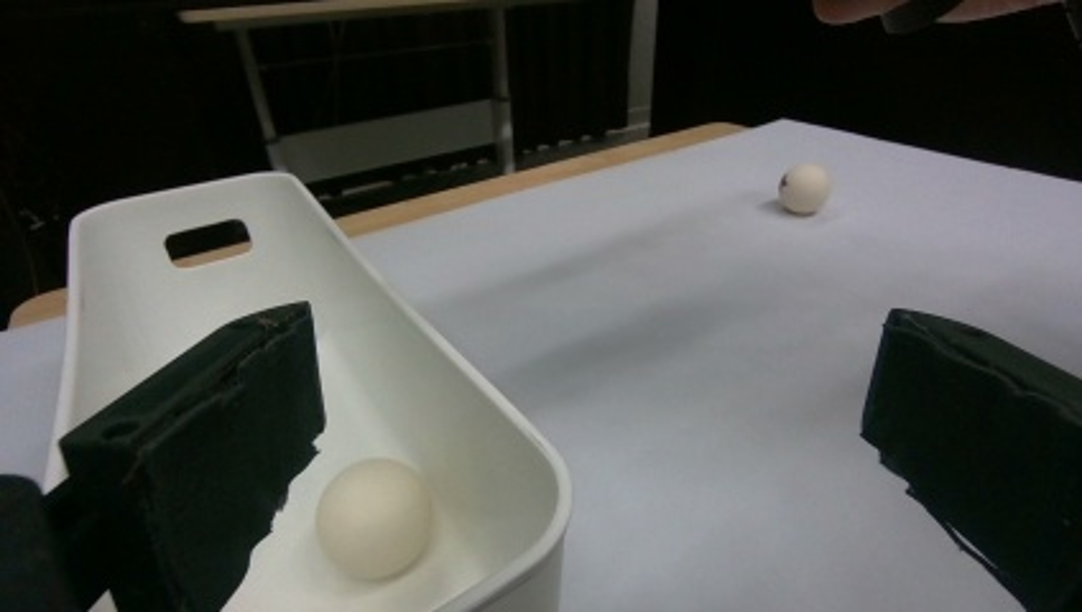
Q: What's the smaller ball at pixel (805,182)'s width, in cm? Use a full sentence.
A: Edge to edge, the smaller ball at pixel (805,182) spans 3.9 centimeters.
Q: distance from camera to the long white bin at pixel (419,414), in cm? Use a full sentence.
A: The estimated depth of the long white bin at pixel (419,414) from the camera is 19.9 centimeters.
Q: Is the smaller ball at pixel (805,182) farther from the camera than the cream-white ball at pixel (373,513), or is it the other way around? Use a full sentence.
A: Looking at the smaller ball at pixel (805,182) and the cream-white ball at pixel (373,513), the one further back is the smaller ball.
